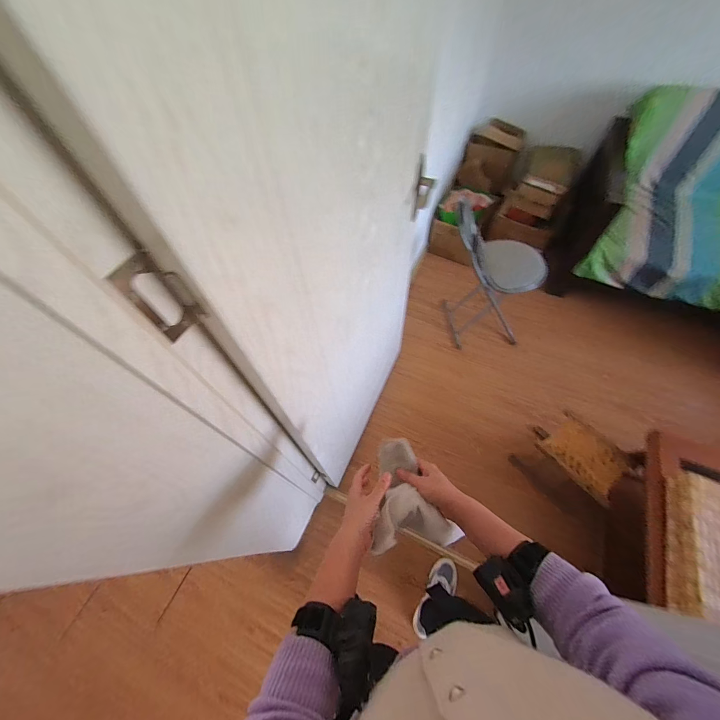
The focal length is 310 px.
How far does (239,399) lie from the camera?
0.516 metres

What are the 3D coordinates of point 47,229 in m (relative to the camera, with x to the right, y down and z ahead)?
(-0.217, -0.091, 0.214)

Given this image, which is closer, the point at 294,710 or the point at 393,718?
the point at 393,718

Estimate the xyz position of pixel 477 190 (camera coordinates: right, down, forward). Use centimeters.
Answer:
(93.0, -133.6, 242.4)

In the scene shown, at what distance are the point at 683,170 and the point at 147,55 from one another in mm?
2615

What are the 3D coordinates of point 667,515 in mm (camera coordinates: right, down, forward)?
(1030, 522, 1029)

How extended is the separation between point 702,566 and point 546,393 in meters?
1.190

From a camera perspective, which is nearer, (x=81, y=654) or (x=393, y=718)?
(x=393, y=718)

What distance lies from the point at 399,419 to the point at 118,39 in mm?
1718

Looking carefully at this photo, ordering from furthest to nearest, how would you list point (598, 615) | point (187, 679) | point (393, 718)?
point (187, 679) > point (598, 615) > point (393, 718)

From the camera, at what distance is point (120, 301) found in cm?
27.7

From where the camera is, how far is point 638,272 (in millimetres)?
1768

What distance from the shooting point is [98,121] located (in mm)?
181

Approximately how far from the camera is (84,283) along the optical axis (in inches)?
9.67

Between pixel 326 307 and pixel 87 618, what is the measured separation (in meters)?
1.958

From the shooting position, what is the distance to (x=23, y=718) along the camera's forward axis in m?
1.274

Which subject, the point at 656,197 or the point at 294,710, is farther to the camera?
the point at 656,197

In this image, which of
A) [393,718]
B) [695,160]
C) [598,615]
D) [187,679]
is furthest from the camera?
[695,160]

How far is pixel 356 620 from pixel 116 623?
173.5 centimetres

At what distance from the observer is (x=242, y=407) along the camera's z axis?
0.533m

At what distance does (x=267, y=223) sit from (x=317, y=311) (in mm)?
232

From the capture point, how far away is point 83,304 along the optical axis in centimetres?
24.9

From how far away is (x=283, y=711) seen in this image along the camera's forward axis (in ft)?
0.983
